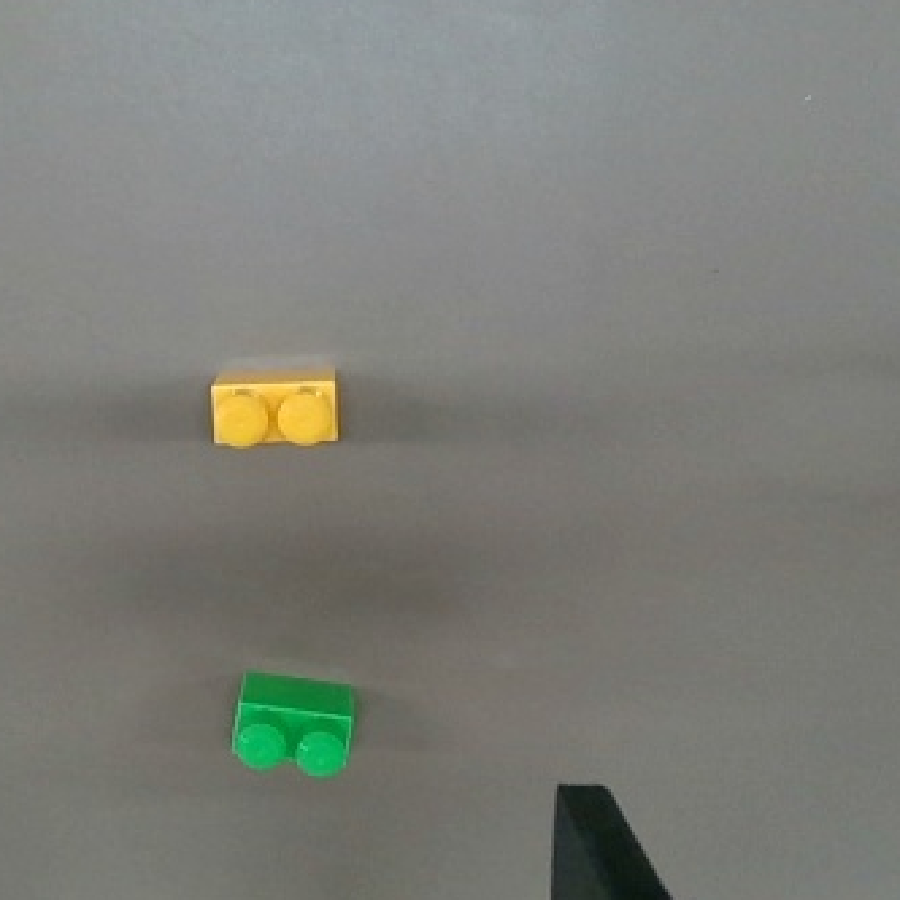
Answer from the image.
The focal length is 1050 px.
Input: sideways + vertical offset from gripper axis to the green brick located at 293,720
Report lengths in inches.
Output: Left 0.1 inches, down 5.4 inches.
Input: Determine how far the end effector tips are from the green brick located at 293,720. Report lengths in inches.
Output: 15.9 inches.
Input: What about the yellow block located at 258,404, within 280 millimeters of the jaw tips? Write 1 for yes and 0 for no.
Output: 0
